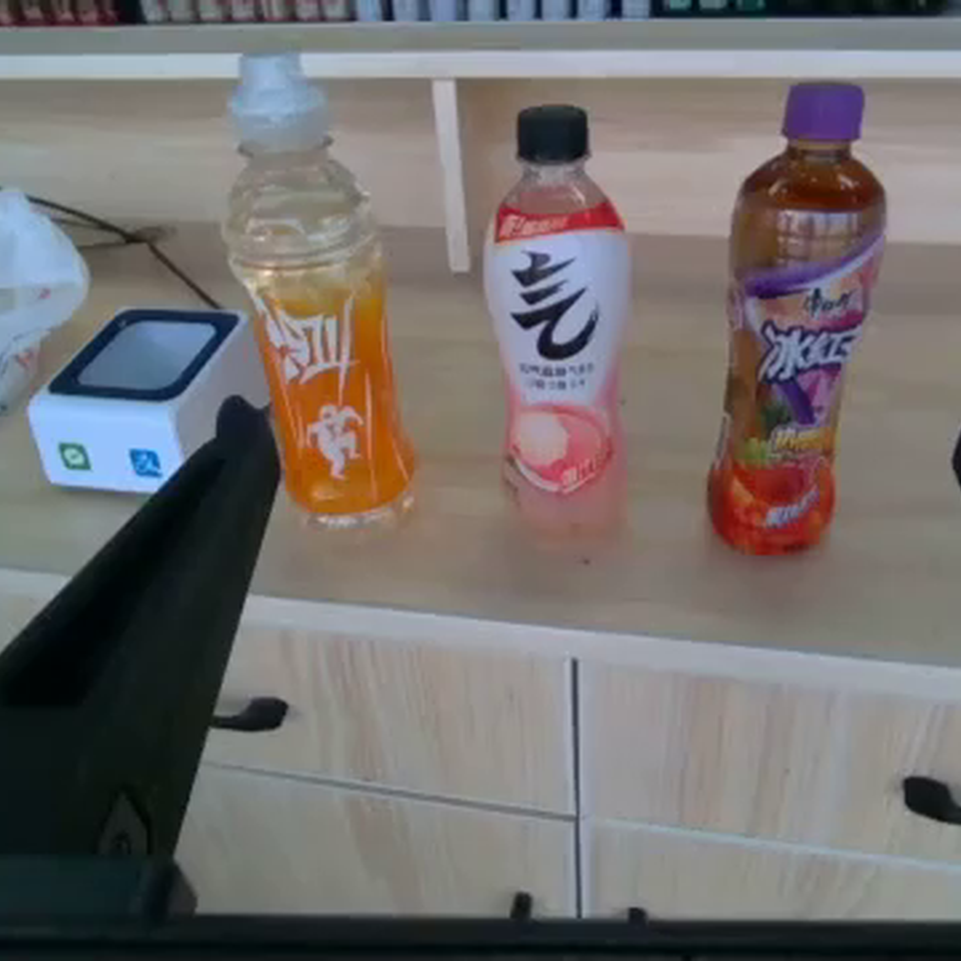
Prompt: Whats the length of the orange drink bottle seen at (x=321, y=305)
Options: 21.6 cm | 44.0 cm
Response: 21.6 cm

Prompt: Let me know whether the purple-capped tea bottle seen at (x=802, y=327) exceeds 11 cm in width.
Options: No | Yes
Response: No

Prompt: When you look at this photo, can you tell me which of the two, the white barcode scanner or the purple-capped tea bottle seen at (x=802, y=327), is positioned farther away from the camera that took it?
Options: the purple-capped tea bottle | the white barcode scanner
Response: the white barcode scanner

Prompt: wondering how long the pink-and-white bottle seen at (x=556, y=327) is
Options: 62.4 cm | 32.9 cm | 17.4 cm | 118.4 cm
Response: 17.4 cm

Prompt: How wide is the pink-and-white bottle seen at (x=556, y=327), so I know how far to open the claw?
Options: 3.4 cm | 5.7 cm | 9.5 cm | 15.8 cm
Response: 5.7 cm

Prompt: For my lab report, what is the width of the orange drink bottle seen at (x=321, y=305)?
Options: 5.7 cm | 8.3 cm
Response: 5.7 cm

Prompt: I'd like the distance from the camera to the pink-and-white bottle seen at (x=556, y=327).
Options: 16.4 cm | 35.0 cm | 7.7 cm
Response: 35.0 cm

